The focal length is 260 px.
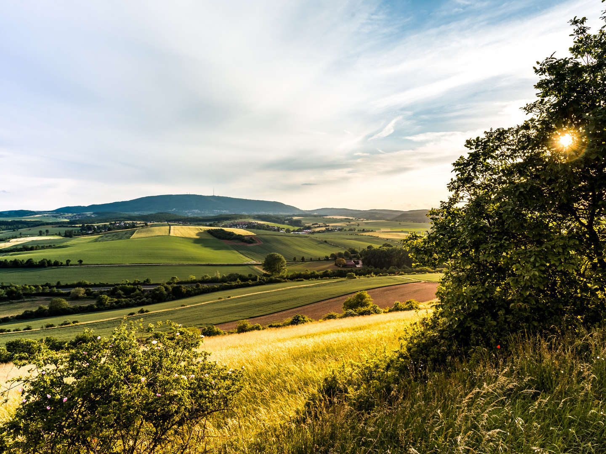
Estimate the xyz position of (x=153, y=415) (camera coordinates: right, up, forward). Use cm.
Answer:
(-233, -293, 404)

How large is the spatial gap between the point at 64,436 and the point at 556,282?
32.6ft

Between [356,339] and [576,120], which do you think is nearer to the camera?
[576,120]

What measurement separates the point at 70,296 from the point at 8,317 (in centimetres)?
1018

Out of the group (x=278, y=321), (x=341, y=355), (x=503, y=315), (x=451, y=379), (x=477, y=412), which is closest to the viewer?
(x=477, y=412)

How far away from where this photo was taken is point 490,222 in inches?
277

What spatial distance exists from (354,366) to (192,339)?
12.1ft

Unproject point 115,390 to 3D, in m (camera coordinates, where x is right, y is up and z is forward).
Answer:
(-2.66, -2.33, 3.69)

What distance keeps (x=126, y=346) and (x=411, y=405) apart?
4749mm

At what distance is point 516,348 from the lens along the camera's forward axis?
17.3ft

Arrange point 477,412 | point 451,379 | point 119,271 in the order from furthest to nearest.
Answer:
point 119,271 → point 451,379 → point 477,412

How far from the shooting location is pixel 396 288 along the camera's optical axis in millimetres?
51719

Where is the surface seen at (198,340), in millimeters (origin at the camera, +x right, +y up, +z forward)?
(-2170, -2363, 5406)

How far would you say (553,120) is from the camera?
21.9 feet

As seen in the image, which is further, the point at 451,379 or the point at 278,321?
the point at 278,321

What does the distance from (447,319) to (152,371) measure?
6.43 m

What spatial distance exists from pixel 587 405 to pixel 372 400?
2.90 meters

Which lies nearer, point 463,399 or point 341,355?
point 463,399

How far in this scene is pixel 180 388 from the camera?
13.8ft

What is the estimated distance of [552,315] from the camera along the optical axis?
235 inches

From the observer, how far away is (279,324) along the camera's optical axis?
1416 inches

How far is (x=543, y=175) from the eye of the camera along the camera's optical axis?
6281 millimetres

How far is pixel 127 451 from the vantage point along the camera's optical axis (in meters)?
3.89
